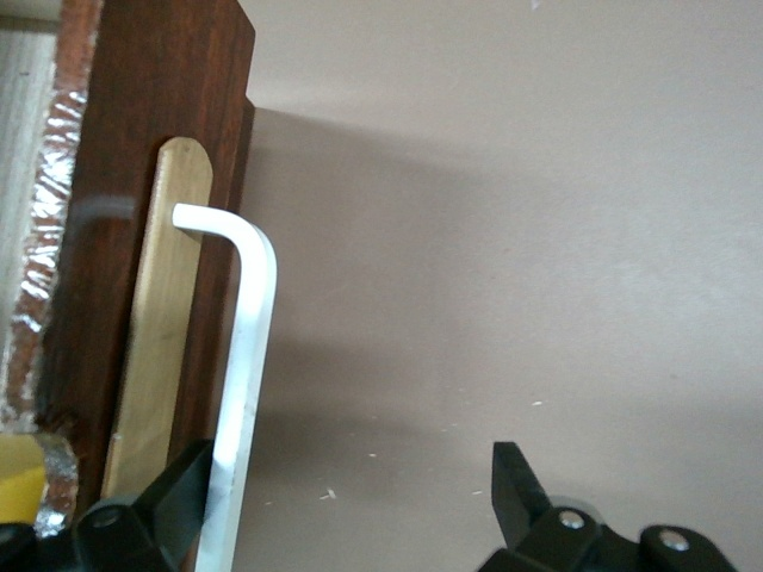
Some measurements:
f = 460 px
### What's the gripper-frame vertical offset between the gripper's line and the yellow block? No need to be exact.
16mm up.

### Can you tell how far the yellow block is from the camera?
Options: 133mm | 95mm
133mm

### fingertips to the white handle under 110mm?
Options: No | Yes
Yes

